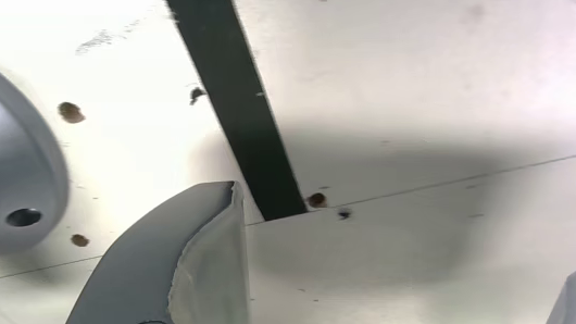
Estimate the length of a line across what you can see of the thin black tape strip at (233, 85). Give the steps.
Physical size ≈ 2.0 cm
Endpoints: (208, 96), (259, 74)
Size in the image = sqrt((259 - 208)^2 + (96 - 74)^2) = 56 px
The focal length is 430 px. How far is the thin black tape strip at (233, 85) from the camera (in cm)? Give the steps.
Distance = focal length * physical size / size in the image = 430 * 2.0 / 56 = 15.4 cm
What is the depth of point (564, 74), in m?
0.136
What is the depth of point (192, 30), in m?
0.136
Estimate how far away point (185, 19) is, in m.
0.134
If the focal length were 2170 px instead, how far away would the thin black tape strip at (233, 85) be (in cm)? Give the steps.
Distance = focal length * physical size / size in the image = 2170 * 2.0 / 56 = 77.5 cm
